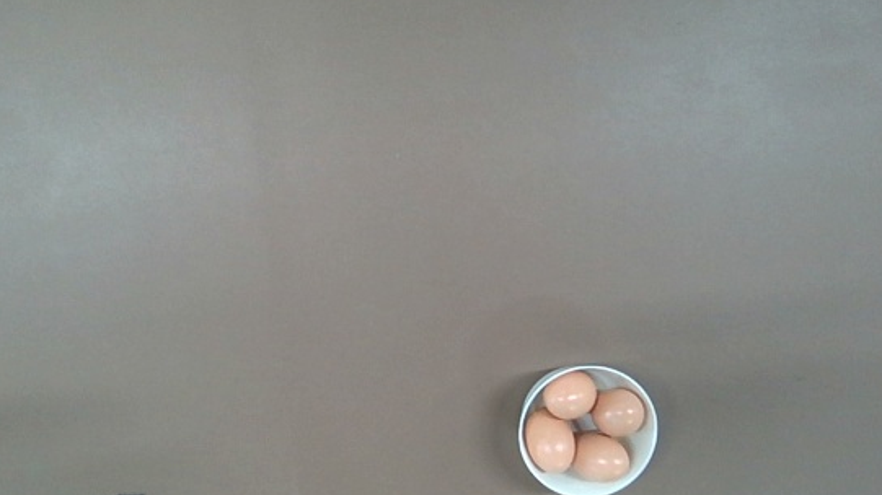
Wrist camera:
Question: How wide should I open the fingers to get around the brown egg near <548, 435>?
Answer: I'd say 0.041 meters.

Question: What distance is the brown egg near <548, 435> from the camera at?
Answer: Estimated at 0.539 meters.

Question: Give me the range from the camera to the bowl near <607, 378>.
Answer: Its depth is about 0.553 meters.

